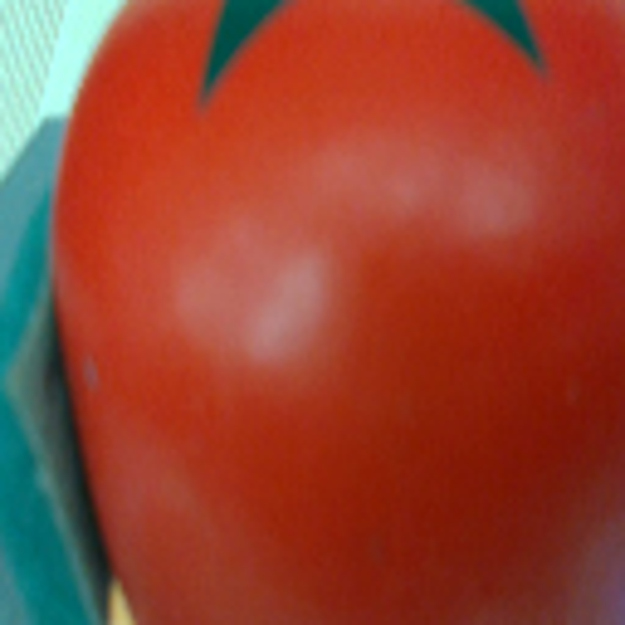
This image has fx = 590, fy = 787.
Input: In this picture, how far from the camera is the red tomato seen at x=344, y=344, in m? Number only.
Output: 0.043
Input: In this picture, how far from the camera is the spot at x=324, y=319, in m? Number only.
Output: 0.043
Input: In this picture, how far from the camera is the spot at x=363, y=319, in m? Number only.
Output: 0.043
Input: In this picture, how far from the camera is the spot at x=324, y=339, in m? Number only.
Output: 0.043
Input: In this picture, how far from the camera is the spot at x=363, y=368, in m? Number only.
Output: 0.043
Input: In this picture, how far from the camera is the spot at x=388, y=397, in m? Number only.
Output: 0.044
